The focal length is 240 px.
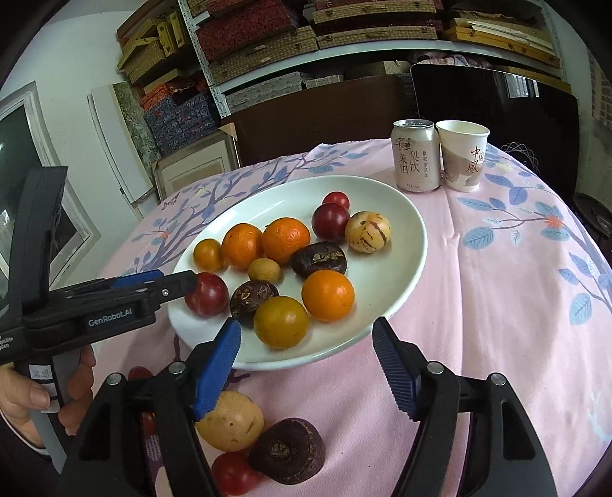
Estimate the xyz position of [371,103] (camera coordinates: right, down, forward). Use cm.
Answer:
(27.1, -66.8, 81.1)

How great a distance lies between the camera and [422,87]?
64.7 centimetres

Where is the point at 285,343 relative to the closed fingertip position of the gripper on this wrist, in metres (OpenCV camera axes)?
(-0.016, 0.016, 0.015)

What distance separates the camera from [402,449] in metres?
0.095

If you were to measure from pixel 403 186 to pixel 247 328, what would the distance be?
25.3 cm

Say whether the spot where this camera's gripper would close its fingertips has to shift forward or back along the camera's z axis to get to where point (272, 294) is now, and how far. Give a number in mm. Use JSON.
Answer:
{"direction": "forward", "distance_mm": 50}

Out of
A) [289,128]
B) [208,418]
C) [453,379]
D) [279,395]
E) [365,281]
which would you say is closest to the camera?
[453,379]

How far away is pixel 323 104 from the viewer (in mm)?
863

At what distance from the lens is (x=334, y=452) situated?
10.5cm

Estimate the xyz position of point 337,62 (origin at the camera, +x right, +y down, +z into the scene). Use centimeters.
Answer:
(14.7, -96.5, 83.7)

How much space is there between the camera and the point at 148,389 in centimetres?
6.3

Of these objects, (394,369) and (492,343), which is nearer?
(394,369)

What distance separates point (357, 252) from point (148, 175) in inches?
61.28

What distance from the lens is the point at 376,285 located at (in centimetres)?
18.2

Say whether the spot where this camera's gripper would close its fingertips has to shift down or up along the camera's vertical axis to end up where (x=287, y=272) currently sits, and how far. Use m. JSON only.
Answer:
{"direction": "up", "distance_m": 0.026}

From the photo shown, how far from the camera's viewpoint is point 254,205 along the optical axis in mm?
308

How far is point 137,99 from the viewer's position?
3.165 feet

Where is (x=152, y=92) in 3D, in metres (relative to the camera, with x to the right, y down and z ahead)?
(-0.982, -1.067, 0.953)

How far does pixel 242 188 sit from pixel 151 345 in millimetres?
339

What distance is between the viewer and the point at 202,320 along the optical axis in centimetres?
19.6

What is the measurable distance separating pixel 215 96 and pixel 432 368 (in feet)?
4.330

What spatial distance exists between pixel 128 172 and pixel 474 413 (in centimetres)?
163.9

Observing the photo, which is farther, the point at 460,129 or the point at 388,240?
the point at 460,129

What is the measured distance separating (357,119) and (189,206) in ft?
2.628

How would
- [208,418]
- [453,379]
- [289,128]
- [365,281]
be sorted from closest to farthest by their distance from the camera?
[453,379]
[208,418]
[365,281]
[289,128]

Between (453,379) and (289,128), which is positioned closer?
(453,379)

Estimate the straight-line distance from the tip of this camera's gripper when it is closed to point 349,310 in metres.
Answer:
0.041
